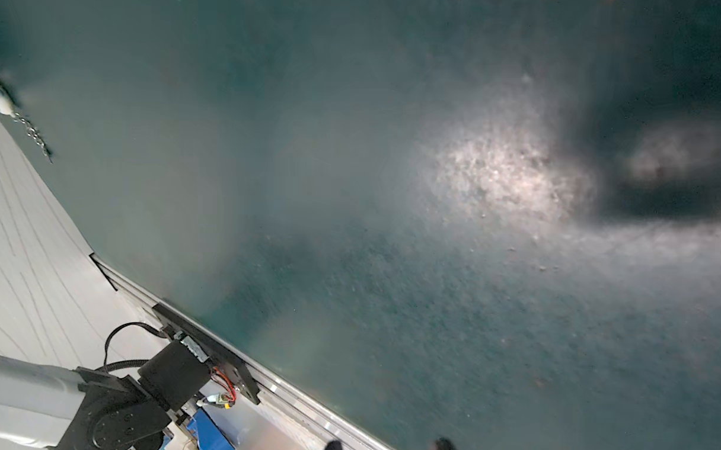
Say whether the point at (428,155) is located less than 31 cm from the camera that shot this. Write 1 for yes and 0 for no. Answer: 1
Looking at this photo, what's the depth of the point at (134,435)? Answer: about 41.1 cm
For this image, determine the depth of the point at (637,270). Answer: about 10.1 cm
What's the camera depth reading for the point at (340,270)? Answer: about 19.6 cm
Distance to the point at (328,157) exceeds distance to the point at (695,369) by how much? Answer: about 5.3 cm
Q: distance between the point at (428,155) and the point at (392,50)? Answer: about 3.1 cm
How far away from the viewer does the point at (392,50) sit? Answer: about 11.4 cm
Give me the direct distance from the point at (637,270) to the point at (340,270). Answer: about 12.6 cm
